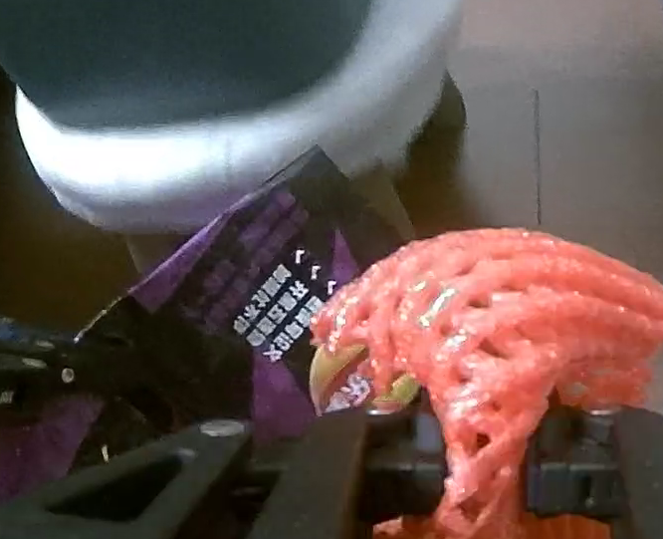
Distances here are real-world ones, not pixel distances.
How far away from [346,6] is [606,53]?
0.28 meters

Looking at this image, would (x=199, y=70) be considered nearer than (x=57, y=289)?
Yes

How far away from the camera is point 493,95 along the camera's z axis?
526 millimetres

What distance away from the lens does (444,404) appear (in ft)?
0.33

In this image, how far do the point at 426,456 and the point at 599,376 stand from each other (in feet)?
0.12

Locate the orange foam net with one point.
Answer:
(509, 322)

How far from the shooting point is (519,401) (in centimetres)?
9.9

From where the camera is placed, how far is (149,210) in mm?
378

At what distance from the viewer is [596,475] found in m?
0.09

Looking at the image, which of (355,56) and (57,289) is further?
(57,289)

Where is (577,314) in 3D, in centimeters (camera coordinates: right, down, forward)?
(3.7, 0.7, 10.9)

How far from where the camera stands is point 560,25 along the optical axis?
1.784 feet

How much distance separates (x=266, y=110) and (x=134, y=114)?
2.87 inches

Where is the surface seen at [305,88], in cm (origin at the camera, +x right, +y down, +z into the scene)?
(-1.4, -8.5, 34.4)

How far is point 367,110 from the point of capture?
1.158ft

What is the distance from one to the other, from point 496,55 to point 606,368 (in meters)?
0.48

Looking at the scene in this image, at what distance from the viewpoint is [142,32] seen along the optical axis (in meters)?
0.32
